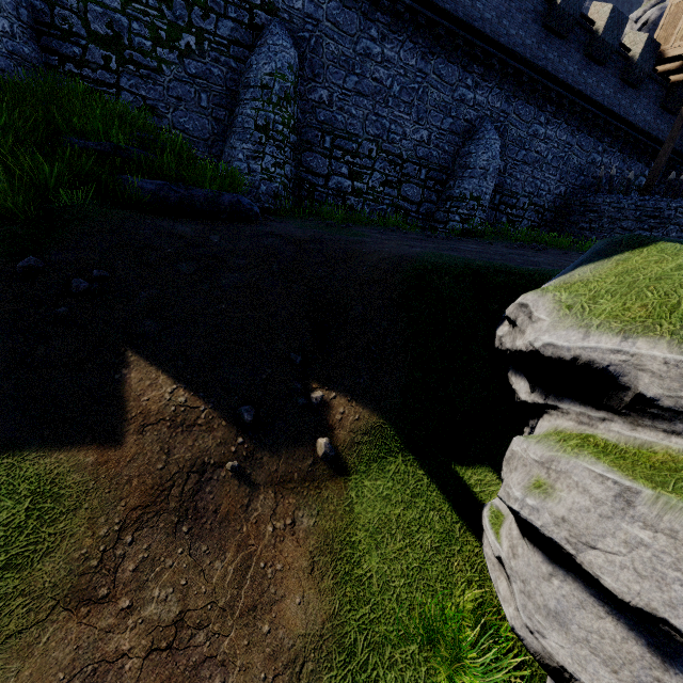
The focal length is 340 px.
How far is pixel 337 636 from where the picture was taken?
394 centimetres

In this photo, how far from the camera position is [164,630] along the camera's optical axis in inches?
135

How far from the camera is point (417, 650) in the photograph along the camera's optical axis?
13.2 feet

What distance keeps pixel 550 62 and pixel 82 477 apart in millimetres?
22856

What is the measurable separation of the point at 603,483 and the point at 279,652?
3.63 m

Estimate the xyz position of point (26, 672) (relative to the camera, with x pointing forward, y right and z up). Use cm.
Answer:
(292, -270, -284)

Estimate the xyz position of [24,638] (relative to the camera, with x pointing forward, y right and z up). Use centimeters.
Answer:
(306, -284, -266)

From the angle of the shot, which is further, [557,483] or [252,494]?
[252,494]

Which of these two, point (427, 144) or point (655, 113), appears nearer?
point (427, 144)

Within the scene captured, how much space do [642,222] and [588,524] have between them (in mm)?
20240

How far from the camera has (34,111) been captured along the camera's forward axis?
7.56 metres

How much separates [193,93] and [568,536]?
52.0 ft

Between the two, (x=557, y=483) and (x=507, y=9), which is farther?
(x=507, y=9)

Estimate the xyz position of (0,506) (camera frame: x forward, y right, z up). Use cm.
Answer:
(362, -361, -175)

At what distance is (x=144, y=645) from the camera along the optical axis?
3.31 metres

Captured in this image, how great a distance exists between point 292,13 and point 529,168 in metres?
13.7

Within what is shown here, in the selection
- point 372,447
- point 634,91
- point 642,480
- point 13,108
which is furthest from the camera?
point 634,91

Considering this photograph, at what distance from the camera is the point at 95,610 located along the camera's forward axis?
3355 millimetres

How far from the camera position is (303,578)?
4246 mm

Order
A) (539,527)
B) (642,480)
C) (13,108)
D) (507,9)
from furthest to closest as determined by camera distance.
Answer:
(507,9) > (13,108) > (539,527) > (642,480)

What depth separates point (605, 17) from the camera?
15633 millimetres

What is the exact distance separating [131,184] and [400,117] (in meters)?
12.1

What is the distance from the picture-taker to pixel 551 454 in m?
3.11
